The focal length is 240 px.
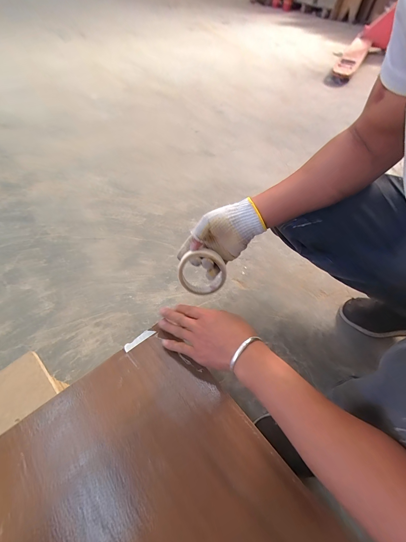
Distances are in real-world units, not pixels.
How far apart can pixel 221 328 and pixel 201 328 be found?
32 millimetres

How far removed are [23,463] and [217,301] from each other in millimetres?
448

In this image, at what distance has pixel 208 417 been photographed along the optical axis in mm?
368

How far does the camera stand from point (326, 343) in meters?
0.580

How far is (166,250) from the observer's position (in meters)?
0.711

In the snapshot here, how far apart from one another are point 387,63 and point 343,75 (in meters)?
1.990

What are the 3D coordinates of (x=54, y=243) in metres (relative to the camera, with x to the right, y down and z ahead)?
(-0.430, -0.079, 0.695)

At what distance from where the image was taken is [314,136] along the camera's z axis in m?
1.339

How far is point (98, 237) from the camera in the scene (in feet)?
2.359

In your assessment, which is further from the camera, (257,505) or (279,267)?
(279,267)

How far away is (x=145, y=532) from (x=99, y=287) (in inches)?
18.77

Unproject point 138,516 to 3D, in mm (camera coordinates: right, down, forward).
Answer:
(-79, 298, 293)

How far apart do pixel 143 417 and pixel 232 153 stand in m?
1.042

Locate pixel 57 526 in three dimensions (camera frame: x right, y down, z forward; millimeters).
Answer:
(-174, 304, 287)

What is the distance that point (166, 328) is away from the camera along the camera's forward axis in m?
0.423

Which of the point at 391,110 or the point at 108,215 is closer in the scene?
the point at 391,110

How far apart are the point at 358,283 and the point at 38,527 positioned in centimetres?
63.1

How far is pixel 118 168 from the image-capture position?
0.886 meters

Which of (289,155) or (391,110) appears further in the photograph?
(289,155)

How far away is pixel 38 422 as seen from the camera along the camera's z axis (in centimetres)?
34.7

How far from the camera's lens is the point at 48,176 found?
0.856 meters

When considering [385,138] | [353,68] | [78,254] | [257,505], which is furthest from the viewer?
[353,68]

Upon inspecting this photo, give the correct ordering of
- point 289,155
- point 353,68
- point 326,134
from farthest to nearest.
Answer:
point 353,68
point 326,134
point 289,155
